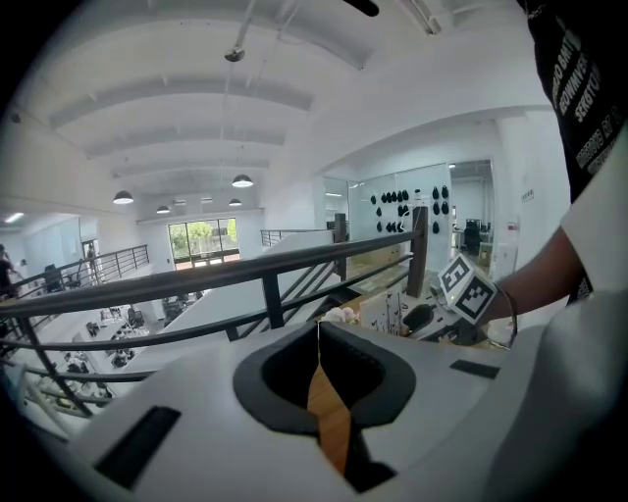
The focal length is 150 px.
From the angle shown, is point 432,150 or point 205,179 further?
point 205,179

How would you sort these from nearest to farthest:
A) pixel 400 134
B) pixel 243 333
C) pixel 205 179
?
pixel 400 134 < pixel 243 333 < pixel 205 179

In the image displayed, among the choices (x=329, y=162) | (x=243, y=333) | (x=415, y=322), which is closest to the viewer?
(x=415, y=322)

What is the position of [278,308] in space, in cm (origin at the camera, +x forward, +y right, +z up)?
(59.0, -15.7, -24.7)

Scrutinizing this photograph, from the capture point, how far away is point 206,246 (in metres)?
5.381

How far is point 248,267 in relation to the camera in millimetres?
500

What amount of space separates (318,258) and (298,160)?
3395 millimetres

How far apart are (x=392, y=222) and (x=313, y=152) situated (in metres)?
2.559

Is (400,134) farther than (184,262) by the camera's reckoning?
No

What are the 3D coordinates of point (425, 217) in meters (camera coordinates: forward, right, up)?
(1.380, 1.196, 0.357)

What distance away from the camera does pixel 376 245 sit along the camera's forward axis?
35.19 inches

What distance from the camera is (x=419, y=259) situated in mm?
1424

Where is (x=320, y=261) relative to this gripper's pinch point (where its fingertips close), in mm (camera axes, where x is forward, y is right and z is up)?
(564, 14, 1)

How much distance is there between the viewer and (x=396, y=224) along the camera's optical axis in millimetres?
3472

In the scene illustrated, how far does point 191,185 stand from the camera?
13.793 ft

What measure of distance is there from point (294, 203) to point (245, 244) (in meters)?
3.089

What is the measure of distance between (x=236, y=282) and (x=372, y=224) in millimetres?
4160

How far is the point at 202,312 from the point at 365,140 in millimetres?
3246

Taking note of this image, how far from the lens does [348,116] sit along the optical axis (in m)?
1.829

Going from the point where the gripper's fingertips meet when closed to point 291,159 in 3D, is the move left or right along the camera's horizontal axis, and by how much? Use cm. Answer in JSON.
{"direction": "left", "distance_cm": 61.9}

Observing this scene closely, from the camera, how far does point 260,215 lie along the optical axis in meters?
5.875

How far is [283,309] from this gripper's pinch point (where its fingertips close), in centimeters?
55.9

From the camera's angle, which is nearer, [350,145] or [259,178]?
[350,145]

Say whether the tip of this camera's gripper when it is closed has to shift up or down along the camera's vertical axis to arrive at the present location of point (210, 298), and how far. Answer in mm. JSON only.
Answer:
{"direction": "down", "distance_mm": 591}

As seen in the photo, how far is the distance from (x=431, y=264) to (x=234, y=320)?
149.46 inches

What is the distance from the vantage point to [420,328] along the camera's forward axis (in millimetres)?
204

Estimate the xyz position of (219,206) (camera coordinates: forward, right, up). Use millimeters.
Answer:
(4950, -3662, 1660)
